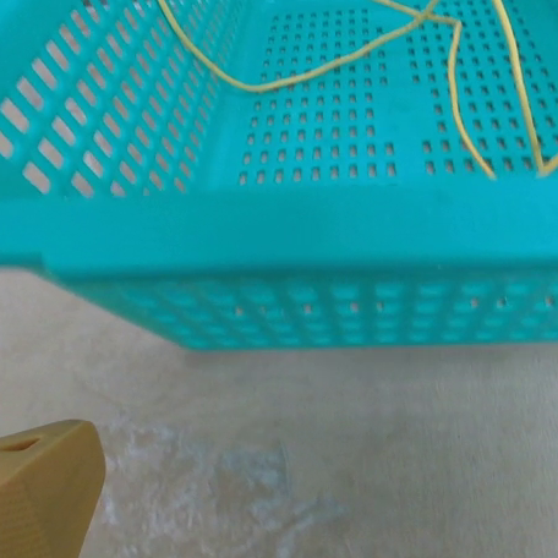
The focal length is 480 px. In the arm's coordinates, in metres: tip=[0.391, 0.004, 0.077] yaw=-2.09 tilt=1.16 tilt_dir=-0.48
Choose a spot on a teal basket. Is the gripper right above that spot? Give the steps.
Teal basket: pixel (319, 212)
Going straight down, the gripper lands at: (351, 511)
Error right in the picture ≈ 0.001 m
Error up in the picture ≈ 0.017 m
Picture right, in the arm's axes = (cos(yaw), sin(yaw)) = (cos(-2.09), sin(-2.09)) = (-0.496, -0.868)
Picture up, in the arm's axes = (-sin(yaw), cos(yaw)) = (0.868, -0.496)
Move = error right · picture right + error up · picture up = 0.001 · (-0.496, -0.868) + 0.017 · (0.868, -0.496) = (0.014, -0.009) m
Target = tip + move = (0.391, 0.004) + (0.014, -0.009) = (0.405, -0.005) m
Distance to move = √(0.014² + (-0.009)²) = 0.017 m
Lined up (within 0.02 m)? 0.017 < 0.02, so yes
